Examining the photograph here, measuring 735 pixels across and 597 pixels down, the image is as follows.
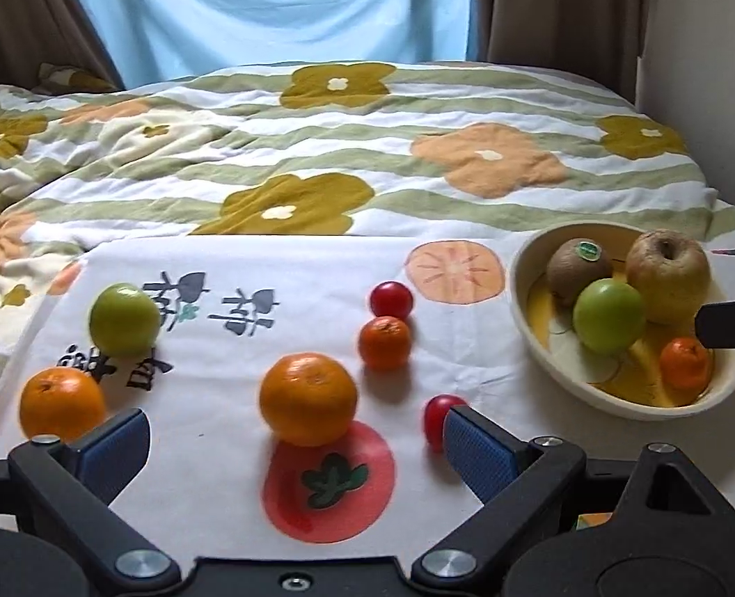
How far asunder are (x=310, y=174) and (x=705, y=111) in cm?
99.9

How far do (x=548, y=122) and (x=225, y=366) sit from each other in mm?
953

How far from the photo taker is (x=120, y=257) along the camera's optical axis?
44.7 cm

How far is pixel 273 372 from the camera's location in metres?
0.295

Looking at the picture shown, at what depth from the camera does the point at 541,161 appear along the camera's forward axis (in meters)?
0.924

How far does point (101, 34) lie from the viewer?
1416mm

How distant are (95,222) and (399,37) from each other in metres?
1.144

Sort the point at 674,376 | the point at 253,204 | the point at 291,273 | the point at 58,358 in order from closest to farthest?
the point at 674,376 → the point at 58,358 → the point at 291,273 → the point at 253,204

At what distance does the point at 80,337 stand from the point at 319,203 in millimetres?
500

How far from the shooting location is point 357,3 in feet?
4.696

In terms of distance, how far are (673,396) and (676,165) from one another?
0.752 meters

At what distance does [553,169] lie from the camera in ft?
2.962

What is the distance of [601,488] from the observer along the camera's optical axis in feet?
0.303

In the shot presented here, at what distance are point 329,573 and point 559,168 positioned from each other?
96.2 cm

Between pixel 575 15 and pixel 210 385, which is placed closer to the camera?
pixel 210 385

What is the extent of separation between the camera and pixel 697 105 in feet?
3.500

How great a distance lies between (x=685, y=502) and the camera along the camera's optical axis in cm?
8.2

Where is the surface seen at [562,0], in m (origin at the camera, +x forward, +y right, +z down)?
(1.264, 0.599, -0.858)

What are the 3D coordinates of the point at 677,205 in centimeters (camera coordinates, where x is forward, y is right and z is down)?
(78.6, 55.1, -15.9)

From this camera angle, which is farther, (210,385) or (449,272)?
(449,272)

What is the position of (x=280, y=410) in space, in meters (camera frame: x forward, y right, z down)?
(0.283, -0.048, 0.062)

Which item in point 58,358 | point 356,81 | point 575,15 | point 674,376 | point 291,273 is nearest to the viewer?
point 674,376

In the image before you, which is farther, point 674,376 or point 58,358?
point 58,358
